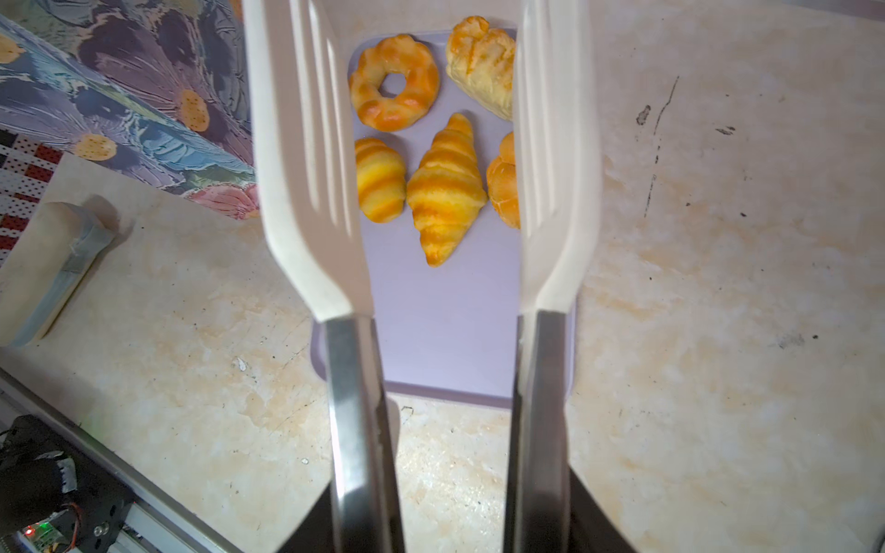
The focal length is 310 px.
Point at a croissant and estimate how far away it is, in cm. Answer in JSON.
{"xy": [447, 198], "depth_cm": 29.0}
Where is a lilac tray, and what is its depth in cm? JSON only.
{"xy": [447, 312], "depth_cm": 32.0}
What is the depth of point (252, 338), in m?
0.358
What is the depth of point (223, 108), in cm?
24.7
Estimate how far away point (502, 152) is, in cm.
29.7
